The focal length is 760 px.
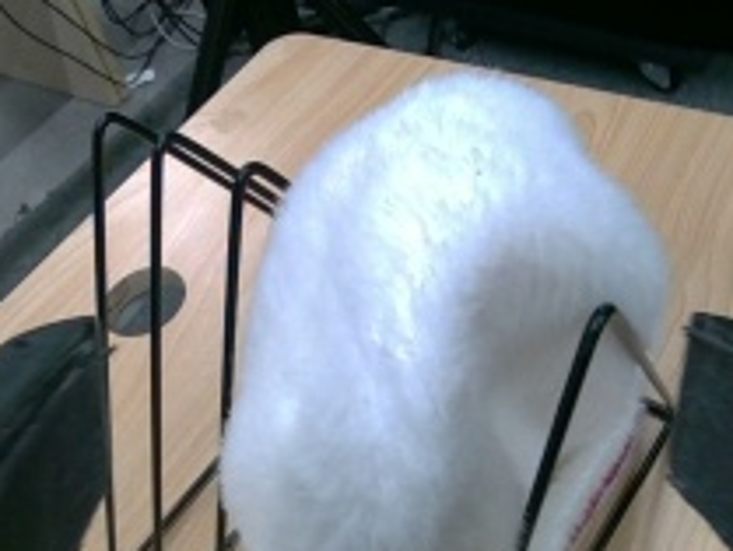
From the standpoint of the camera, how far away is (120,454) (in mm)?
357

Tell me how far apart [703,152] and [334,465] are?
14.09 inches

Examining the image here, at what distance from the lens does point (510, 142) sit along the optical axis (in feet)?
0.466

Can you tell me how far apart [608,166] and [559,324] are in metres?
0.302

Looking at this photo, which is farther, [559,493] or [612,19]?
[612,19]

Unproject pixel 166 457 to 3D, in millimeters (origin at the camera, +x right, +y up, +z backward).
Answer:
(-95, -87, -351)

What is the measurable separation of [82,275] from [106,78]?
1.238 meters

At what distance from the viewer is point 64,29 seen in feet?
4.906

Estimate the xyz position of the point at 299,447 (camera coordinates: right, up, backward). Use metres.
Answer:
(-0.012, -0.030, -0.132)

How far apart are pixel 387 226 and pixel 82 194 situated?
1421 millimetres

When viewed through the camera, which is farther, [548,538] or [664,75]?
[664,75]

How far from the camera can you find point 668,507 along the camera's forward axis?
300 mm

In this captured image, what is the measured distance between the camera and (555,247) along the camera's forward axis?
0.139 m

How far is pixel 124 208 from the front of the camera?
1.546 feet

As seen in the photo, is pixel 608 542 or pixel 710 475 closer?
pixel 710 475

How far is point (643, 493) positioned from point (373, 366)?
0.221m

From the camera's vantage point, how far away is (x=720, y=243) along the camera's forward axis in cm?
38.0

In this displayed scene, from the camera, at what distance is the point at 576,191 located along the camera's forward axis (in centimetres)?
14.5

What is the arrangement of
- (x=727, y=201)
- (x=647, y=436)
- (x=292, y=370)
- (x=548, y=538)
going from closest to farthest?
(x=292, y=370)
(x=548, y=538)
(x=647, y=436)
(x=727, y=201)

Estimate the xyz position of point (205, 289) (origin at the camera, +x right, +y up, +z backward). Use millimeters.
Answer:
(-90, -8, -416)

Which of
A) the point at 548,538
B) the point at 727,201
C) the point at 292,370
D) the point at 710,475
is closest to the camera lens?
the point at 710,475

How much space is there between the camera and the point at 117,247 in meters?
0.448

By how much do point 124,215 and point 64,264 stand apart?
0.048 meters
